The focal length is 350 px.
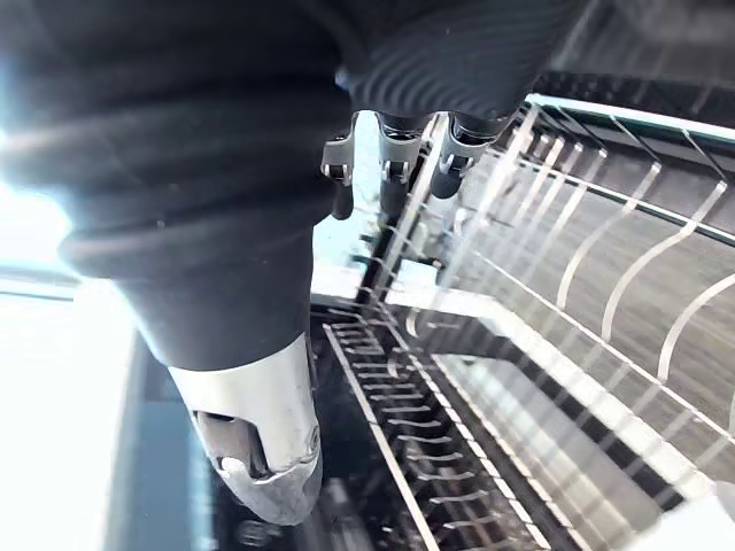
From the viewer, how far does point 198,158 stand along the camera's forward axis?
0.139 ft

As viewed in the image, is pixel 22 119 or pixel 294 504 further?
pixel 294 504

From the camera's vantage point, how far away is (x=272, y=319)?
60mm

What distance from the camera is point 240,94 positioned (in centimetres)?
4.2

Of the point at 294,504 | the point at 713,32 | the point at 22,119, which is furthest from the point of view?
the point at 713,32

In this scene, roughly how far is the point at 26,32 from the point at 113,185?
16mm

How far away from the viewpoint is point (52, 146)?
0.04 metres

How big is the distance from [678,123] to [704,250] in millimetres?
73

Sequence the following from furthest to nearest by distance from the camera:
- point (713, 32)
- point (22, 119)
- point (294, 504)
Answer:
point (713, 32) > point (294, 504) > point (22, 119)

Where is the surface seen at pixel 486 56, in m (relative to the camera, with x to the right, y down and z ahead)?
(0.023, -0.042, 0.063)

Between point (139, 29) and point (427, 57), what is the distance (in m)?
0.05

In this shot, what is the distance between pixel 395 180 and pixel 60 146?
0.16 meters

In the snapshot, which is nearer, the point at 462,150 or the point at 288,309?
the point at 288,309

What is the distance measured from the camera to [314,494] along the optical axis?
0.09 meters

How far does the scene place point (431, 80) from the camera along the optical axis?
0.226ft

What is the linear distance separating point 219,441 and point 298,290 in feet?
0.12

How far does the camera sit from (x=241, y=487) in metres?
0.07

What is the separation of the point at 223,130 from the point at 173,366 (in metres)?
0.04

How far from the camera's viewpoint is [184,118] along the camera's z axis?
40mm

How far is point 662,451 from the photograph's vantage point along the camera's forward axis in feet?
0.66

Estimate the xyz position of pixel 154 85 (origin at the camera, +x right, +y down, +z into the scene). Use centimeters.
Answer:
(-2.2, -2.2, 3.8)

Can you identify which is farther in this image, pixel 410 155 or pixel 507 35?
pixel 410 155

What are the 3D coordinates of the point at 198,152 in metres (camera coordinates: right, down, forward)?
(-0.019, -0.016, 0.042)
